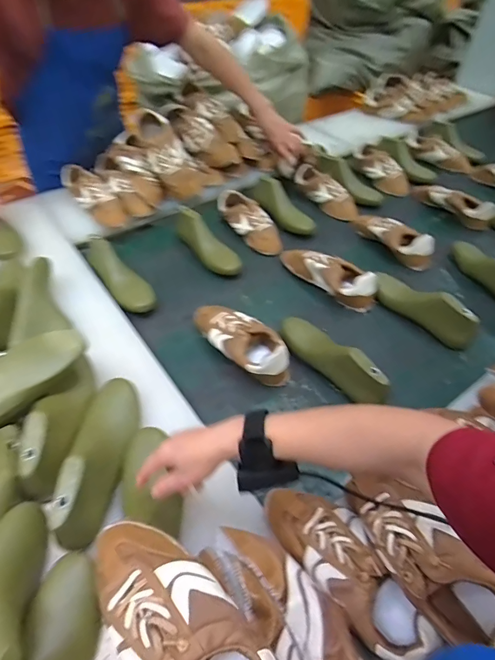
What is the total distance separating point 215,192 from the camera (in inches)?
43.86

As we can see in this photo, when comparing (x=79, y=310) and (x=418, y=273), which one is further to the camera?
(x=418, y=273)

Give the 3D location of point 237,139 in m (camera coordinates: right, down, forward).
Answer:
(-0.032, -0.606, 1.246)

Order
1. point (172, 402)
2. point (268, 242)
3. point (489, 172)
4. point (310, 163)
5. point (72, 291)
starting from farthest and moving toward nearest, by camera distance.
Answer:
1. point (489, 172)
2. point (310, 163)
3. point (268, 242)
4. point (72, 291)
5. point (172, 402)

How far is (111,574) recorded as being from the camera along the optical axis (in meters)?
0.400

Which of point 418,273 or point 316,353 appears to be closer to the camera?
point 316,353

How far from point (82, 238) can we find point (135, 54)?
0.952m

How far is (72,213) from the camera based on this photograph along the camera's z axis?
104.6 centimetres

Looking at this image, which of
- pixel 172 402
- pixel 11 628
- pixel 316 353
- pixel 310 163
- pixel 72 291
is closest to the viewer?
pixel 11 628

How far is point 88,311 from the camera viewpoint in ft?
2.716

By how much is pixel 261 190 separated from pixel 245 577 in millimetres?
990

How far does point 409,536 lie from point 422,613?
0.243ft

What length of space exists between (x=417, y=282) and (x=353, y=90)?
4.159 feet

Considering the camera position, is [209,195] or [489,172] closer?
[209,195]

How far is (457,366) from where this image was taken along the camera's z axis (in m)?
0.795

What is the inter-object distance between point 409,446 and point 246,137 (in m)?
1.171

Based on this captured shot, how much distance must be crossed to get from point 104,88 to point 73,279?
0.542m

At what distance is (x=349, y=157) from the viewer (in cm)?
144.4

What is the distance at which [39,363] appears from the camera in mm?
601

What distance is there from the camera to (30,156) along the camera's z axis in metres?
1.156

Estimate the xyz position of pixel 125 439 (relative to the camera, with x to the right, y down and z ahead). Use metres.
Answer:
(-0.185, 0.166, 0.594)

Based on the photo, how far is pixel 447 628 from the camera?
0.414 meters

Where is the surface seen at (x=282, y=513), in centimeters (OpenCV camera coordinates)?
(4.8, 24.9, 53.4)
